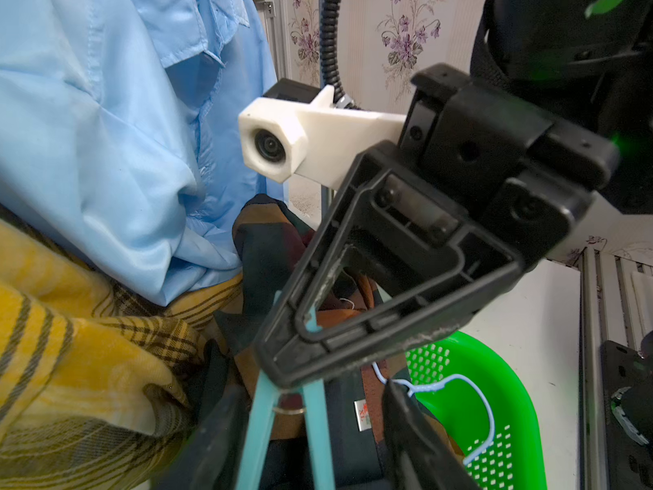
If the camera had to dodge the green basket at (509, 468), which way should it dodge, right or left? Left
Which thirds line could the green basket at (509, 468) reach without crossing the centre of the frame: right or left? Right
